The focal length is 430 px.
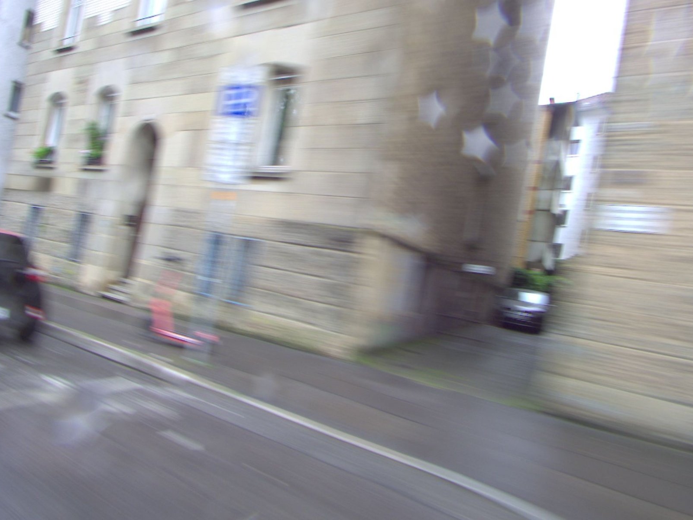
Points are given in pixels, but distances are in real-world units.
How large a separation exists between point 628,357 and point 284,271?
4940 millimetres

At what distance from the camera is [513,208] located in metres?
16.9

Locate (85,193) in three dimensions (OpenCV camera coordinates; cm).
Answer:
(-674, -165, 1087)

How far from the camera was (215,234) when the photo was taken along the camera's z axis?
27.0 ft

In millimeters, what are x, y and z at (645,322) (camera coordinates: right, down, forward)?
(3303, 663, 4823)

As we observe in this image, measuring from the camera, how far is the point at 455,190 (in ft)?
34.4

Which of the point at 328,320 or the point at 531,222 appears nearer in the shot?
the point at 328,320

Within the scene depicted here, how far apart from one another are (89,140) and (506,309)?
13.6 metres

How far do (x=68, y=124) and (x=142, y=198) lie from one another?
364cm

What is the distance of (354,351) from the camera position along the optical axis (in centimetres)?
681

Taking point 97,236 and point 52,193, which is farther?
point 52,193

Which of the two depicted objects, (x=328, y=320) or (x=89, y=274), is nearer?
(x=328, y=320)

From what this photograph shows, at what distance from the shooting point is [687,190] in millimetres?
4813

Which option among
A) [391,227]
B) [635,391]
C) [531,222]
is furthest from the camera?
[531,222]

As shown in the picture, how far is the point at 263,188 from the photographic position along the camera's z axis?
7826 mm

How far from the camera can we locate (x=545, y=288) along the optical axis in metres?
21.0

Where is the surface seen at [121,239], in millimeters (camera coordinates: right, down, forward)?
(-5483, -473, 10236)

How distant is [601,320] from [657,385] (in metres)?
0.82

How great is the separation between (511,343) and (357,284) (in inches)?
281

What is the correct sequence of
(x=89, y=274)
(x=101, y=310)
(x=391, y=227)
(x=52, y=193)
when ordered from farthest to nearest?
(x=52, y=193), (x=89, y=274), (x=101, y=310), (x=391, y=227)

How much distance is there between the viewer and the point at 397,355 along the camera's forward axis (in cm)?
816

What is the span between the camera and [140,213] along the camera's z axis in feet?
34.4

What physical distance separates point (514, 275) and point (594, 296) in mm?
14056
